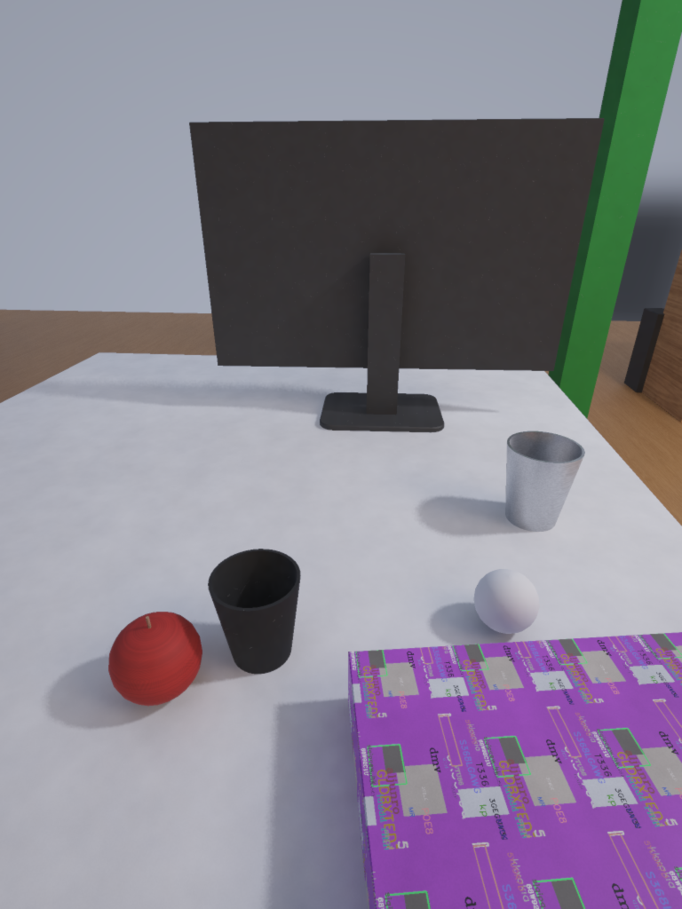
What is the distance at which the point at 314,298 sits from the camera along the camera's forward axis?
2.742 ft

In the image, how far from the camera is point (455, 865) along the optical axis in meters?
0.251

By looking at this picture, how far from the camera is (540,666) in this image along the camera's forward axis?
358 mm

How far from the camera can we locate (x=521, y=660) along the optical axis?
1.188ft

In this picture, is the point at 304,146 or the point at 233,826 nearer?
the point at 233,826

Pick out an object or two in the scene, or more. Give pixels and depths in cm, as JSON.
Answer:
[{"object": "monitor", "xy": [392, 248], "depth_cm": 79.3}, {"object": "ball", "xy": [506, 601], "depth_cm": 42.5}]

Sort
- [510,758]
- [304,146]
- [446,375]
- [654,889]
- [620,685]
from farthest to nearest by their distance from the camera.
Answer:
[446,375], [304,146], [620,685], [510,758], [654,889]

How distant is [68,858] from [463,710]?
0.259 m

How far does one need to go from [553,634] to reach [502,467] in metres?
0.323

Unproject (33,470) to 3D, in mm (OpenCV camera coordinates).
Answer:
(-455, 24, 730)

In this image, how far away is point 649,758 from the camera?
0.298 m

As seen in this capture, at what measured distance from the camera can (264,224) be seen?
0.788 meters

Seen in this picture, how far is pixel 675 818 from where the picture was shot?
10.60 inches

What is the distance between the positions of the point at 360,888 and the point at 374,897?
2.31 inches

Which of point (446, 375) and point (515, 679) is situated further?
point (446, 375)

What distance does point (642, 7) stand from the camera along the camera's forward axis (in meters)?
1.187

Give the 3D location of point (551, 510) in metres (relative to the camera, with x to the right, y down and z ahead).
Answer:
(0.245, 0.066, 0.576)

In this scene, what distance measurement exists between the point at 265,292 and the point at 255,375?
0.319m
